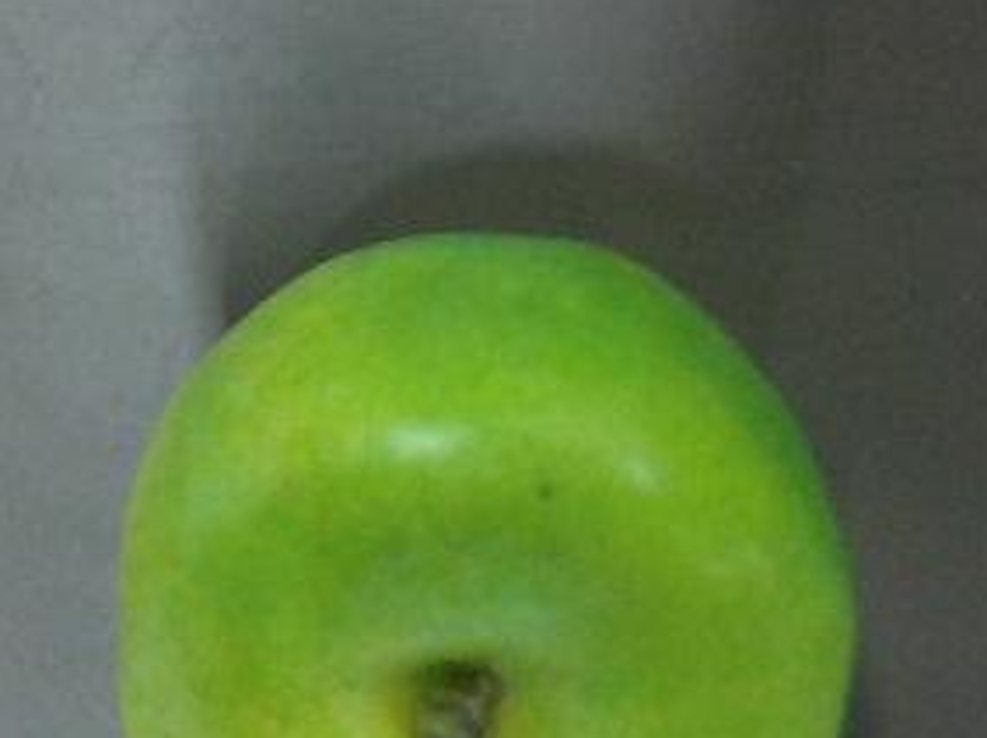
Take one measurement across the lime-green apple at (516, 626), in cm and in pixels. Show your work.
Actual span ~ 7.5 cm
Edges: (124, 626), (852, 626)
Span in the image = 852 - 124 = 728 px
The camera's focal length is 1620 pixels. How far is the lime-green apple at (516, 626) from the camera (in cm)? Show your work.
Depth = focal length * actual span / span in the image = 1620 * 7.5 / 728 = 16.7 cm
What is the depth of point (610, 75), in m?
0.204
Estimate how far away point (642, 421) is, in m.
0.162
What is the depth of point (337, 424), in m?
0.161
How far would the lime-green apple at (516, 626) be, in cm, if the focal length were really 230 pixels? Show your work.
Depth = focal length * actual span / span in the image = 230 * 7.5 / 728 = 2.4 cm
